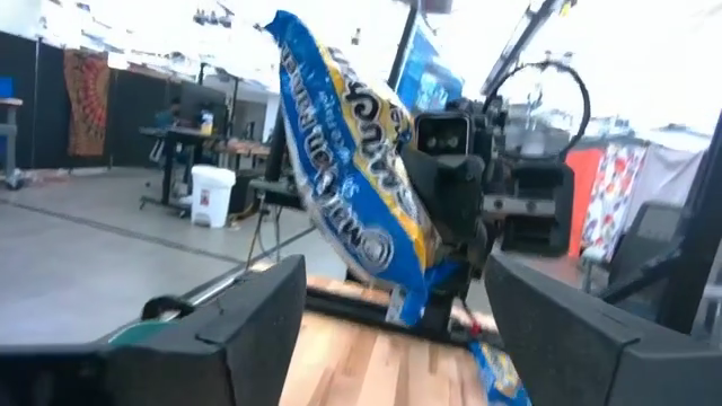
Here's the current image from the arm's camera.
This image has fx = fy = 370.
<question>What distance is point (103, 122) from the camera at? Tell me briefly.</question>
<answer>The estimated depth of point (103, 122) from the camera is 16.3 feet.</answer>
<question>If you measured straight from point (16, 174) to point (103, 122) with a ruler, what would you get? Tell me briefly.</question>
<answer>The 3D distance between point (16, 174) and point (103, 122) comes to 4.1 feet.</answer>
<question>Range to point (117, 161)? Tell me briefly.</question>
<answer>The range from the camera to point (117, 161) is 17.1 feet.</answer>
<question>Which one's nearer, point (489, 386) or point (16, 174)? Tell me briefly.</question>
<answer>Of point (489, 386) and point (16, 174), the camera is closer to point (489, 386).</answer>
